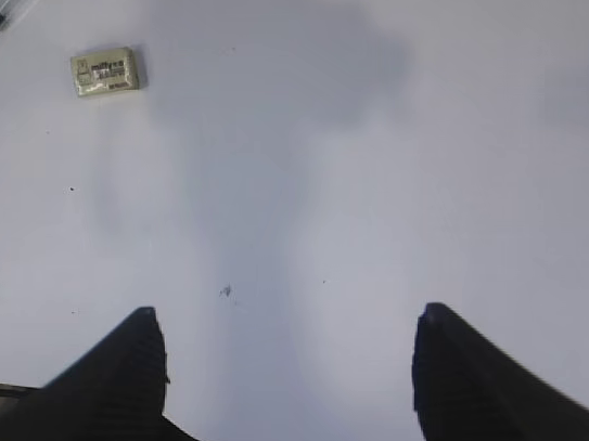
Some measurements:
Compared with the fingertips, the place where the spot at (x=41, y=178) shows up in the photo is higher.
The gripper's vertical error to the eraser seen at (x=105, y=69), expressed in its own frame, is 0.9 inches up.
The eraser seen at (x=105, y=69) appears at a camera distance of 11.3 inches.
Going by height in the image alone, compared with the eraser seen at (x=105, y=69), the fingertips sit lower.
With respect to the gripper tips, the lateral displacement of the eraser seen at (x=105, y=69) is 3.6 inches to the left.
